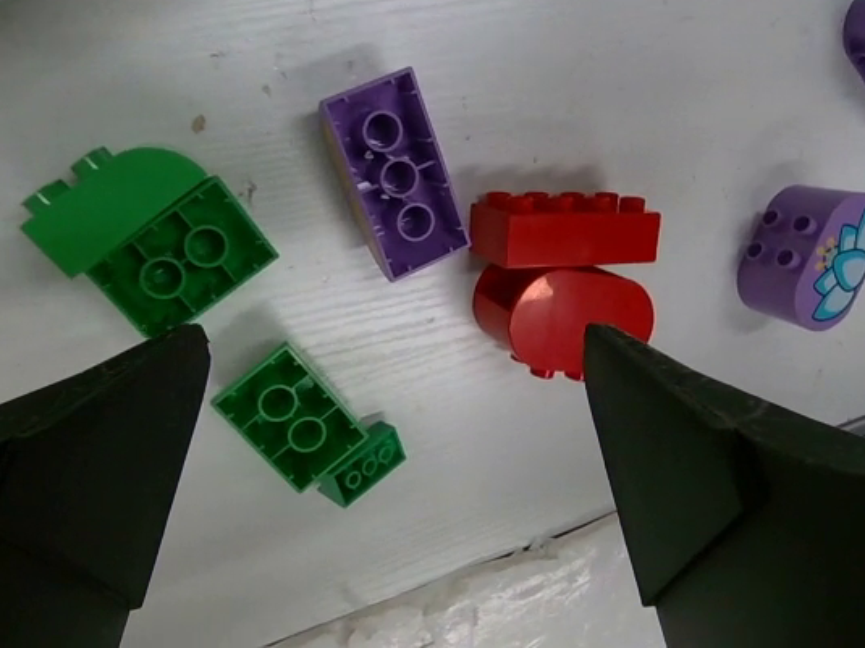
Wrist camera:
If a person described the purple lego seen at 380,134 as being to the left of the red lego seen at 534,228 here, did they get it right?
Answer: Yes
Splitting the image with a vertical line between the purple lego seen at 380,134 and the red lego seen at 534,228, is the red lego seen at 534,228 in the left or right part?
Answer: Right
